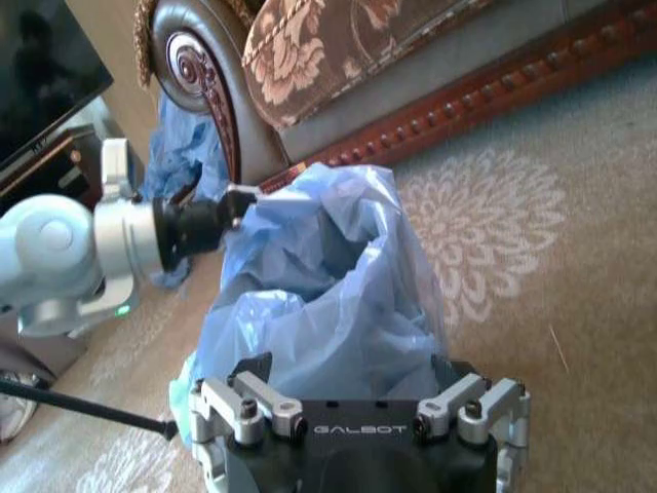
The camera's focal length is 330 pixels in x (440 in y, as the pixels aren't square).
Need to know how much deeper point 147,181 is than the bag at 318,278. (Unit: cm) Roughly is fine. Format: JSON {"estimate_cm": 119}
Need to know how much deeper point 49,86 is than point 229,35. (Unit: cm) Roughly is fine. Format: JSON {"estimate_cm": 98}
Need to know how much deeper point 114,123 is than point 184,193. (Unit: cm) Roughly is fine. Format: JSON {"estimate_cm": 64}
Need to know how much deeper point 118,108 is than point 492,194. (Unit: cm) Roughly is fine. Format: JSON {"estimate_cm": 137}
